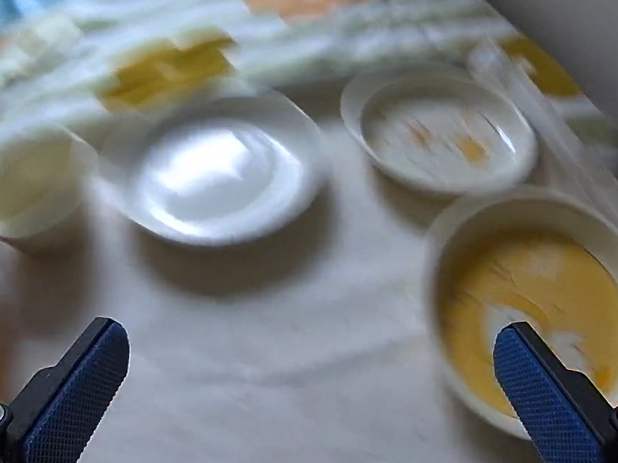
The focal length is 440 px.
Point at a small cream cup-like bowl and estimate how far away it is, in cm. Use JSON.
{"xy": [24, 190], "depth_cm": 34.7}
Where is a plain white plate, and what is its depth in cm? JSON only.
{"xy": [224, 171], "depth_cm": 40.9}
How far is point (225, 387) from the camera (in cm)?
28.1
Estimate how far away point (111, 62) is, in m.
0.857
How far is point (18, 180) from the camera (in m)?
0.354
